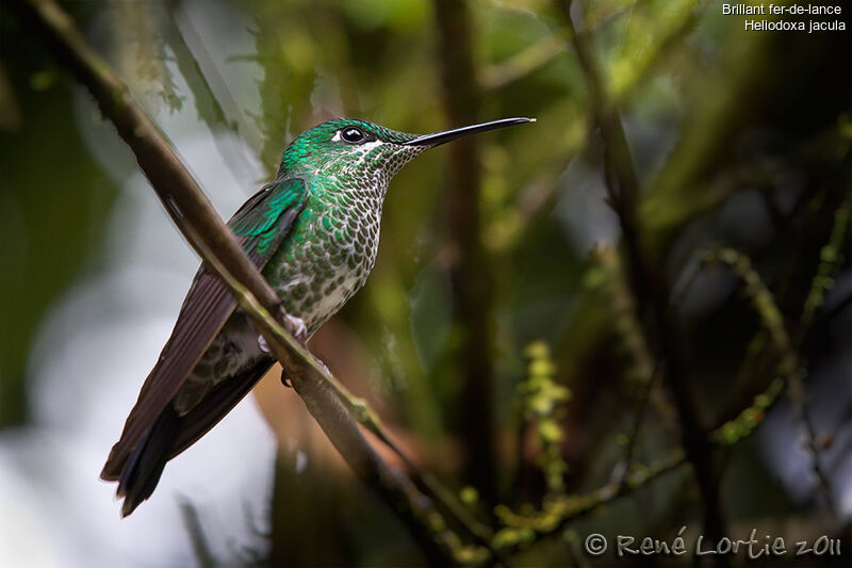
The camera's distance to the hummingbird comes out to twenty-three centimetres.
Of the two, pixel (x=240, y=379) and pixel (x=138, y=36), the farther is pixel (x=240, y=379).
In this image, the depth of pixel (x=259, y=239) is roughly twenty-three centimetres.
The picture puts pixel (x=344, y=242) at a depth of twenty-three centimetres.
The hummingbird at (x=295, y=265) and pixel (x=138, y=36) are five centimetres apart.
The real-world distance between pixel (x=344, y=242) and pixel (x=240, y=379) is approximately three centimetres.
